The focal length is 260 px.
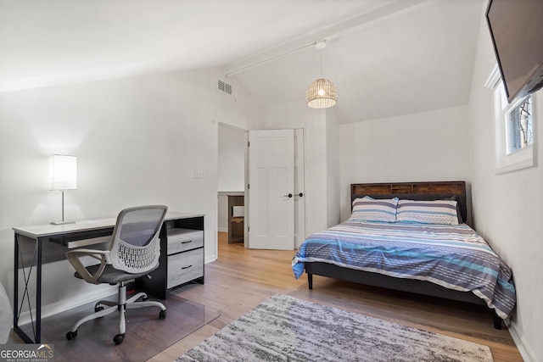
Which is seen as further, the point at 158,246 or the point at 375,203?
the point at 375,203

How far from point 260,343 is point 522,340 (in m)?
1.60

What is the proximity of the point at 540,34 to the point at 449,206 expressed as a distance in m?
3.18

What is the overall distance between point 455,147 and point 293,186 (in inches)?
98.5

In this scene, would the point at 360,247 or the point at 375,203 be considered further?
the point at 375,203

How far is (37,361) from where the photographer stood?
4.96ft

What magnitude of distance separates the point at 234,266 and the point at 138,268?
165cm

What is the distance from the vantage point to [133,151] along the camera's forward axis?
107 inches

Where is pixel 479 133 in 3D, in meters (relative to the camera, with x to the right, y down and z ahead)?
(2.34, -0.53, 2.97)

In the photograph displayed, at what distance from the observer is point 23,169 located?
2018 mm

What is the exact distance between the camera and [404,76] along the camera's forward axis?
3.62 m

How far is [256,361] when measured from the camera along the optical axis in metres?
1.51

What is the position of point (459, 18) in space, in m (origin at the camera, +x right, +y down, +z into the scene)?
(1.94, -1.68, 2.73)

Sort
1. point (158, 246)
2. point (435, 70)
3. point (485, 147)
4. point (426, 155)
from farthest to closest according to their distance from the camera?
point (426, 155) > point (435, 70) > point (485, 147) > point (158, 246)

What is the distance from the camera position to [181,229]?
112 inches

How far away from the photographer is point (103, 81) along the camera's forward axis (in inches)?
98.3

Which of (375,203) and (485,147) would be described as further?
(375,203)

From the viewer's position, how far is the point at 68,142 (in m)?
2.27

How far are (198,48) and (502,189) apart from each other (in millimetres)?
2887

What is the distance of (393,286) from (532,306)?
2.87ft

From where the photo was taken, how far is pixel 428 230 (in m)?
2.96

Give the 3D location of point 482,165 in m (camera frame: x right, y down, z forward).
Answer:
(2.30, -0.17, 2.88)

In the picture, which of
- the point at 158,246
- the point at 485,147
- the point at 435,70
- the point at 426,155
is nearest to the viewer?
the point at 158,246
